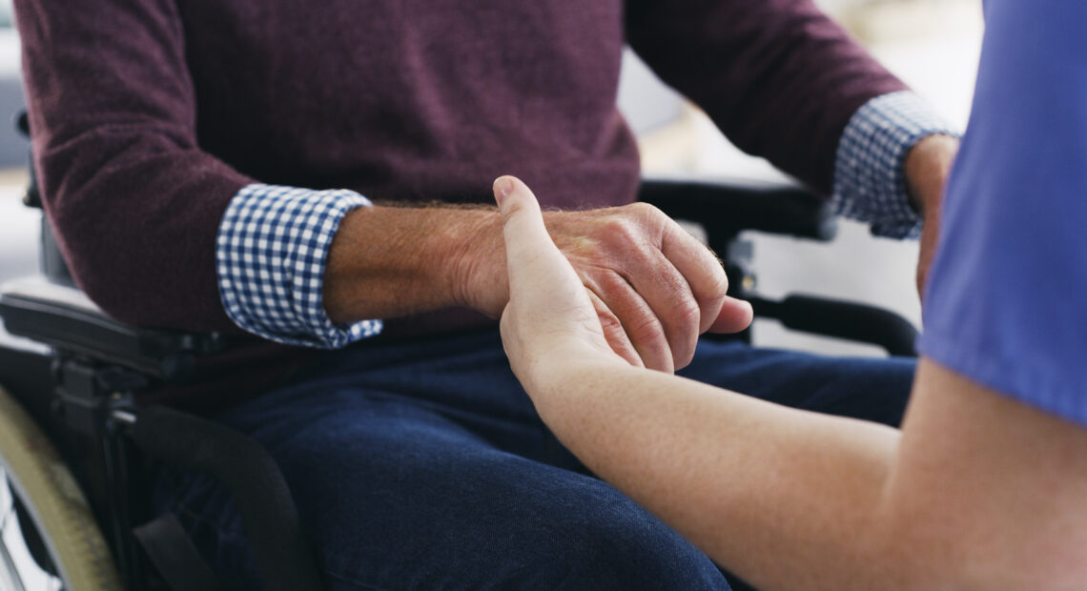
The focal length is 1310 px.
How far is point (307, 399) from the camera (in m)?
0.96
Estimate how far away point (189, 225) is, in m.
0.85
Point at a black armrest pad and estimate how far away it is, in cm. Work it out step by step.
Position in the image: (743, 208)
Edge pixels: (638, 193), (833, 218)
Size in pixels = sqrt((833 - 638)^2 + (218 - 193)^2) = 197 px
Physical size ≈ 17.3 cm
Distance from the camera = focal length * physical size / size in pixels = 1310 * 17.3 / 197 = 115.0 cm
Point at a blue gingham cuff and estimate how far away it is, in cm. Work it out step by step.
Position in the image: (282, 264)
Edge pixels: (268, 186), (300, 344)
Size in pixels = sqrt((300 - 268)^2 + (344 - 186)^2) = 161 px
Physical size ≈ 10.4 cm
Distance from the camera = focal length * physical size / size in pixels = 1310 * 10.4 / 161 = 84.6 cm
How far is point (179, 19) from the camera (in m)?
0.93
